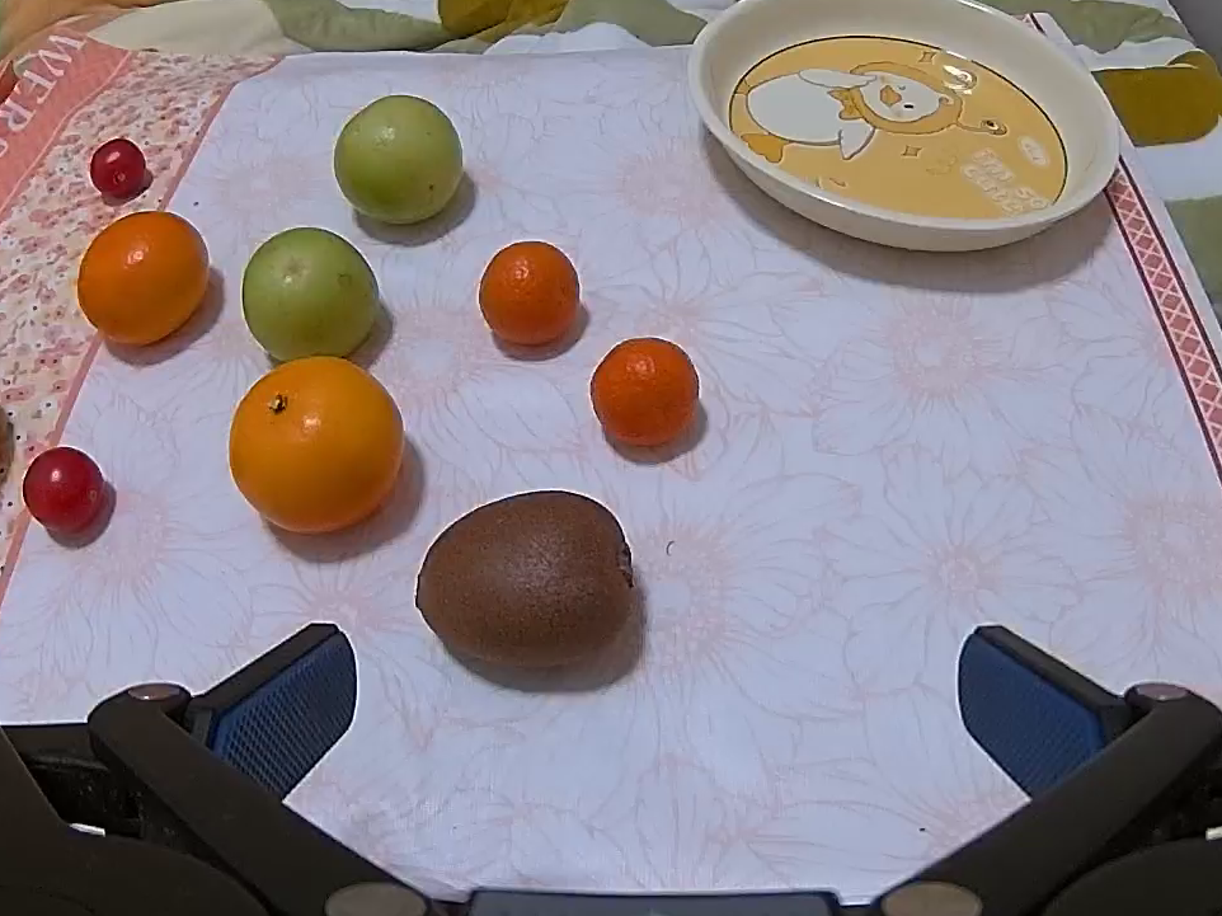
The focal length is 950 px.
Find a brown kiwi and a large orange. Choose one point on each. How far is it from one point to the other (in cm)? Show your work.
Brown kiwi: at (526, 582), depth ≈ 25.6 cm
Large orange: at (315, 445), depth ≈ 27.8 cm
Offset in the image plane ≈ 7.7 cm
Depth offset = 27.8 − 25.6 = 2.2 cm
Total distance = √(offset in the image plane² + depth offset²) = √(7.7² + 2.2²) = 8.0 cm
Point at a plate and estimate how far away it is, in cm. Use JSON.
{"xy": [907, 117], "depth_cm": 43.0}
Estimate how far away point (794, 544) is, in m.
0.30
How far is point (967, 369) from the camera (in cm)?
34.5
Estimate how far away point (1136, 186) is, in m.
0.40
